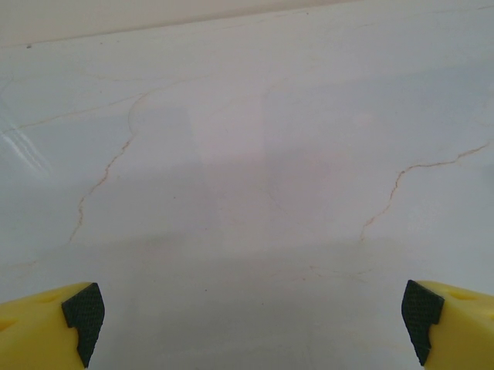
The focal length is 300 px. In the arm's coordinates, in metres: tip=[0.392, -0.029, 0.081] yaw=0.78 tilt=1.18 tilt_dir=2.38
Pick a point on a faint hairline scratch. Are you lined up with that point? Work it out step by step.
Faint hairline scratch: at (471, 152)
Going straight down, the gripper lands at: (261, 352)
Offset right in the image ~ 0.152 m
Offset up in the image ~ 0.122 m
Image right, in the arm's axes = (cos(yaw), sin(yaw)) = (cos(0.78), sin(0.78)) = (0.711, 0.703)
Image up, in the arm's axes = (-sin(yaw), cos(yaw)) = (-0.703, 0.711)
Move = offset right * image right + offset up * image up = 0.152 * (0.711, 0.703) + 0.122 * (-0.703, 0.711) = (0.022, 0.194) m
Target = tip + move = (0.392, -0.029) + (0.022, 0.194) = (0.414, 0.165) m
Length of the move = sqrt(0.022**2 + 0.194**2) = 0.195 m
Lined up (within 0.02 m)? 0.195 >= 0.02, so no
